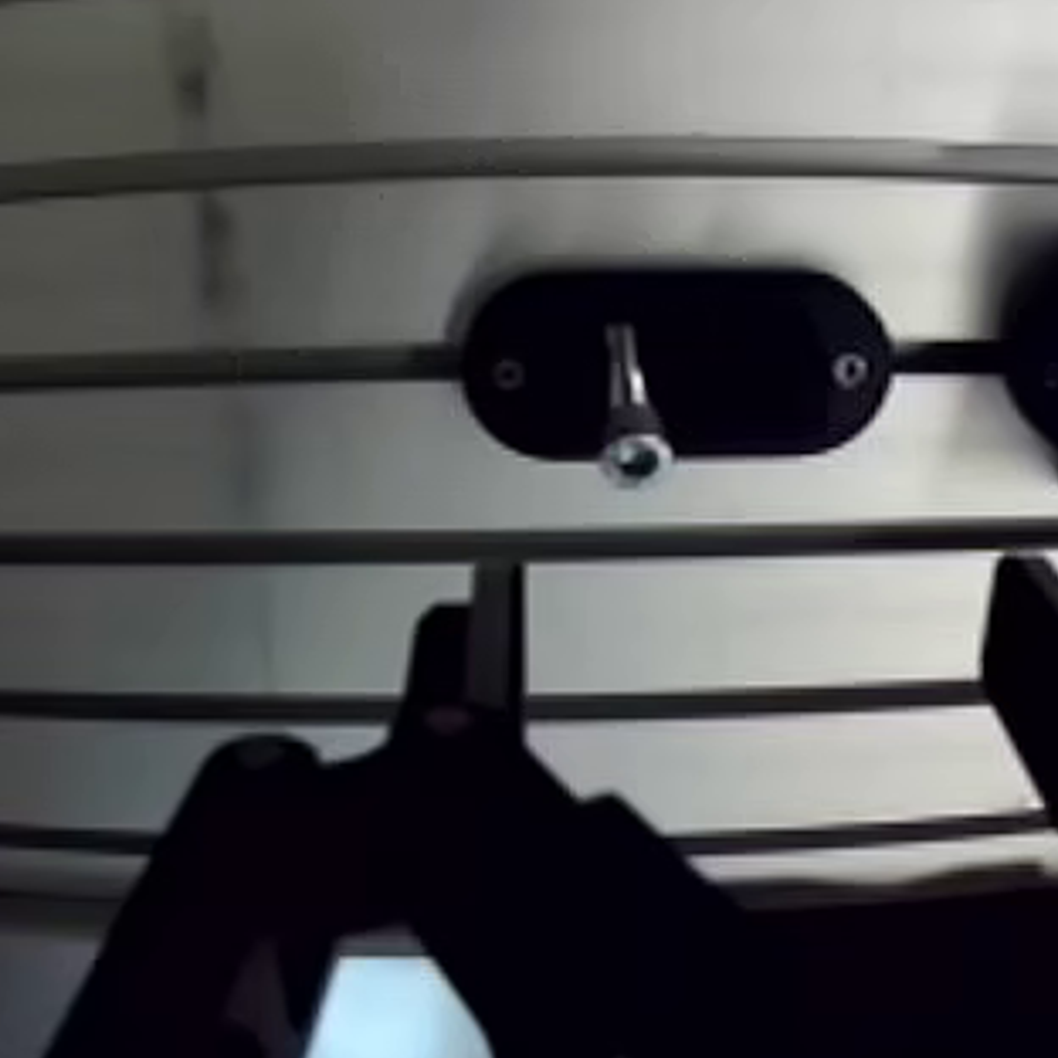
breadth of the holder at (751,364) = 4 centimeters
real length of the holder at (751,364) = 10 centimeters
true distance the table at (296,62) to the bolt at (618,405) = 11 centimeters
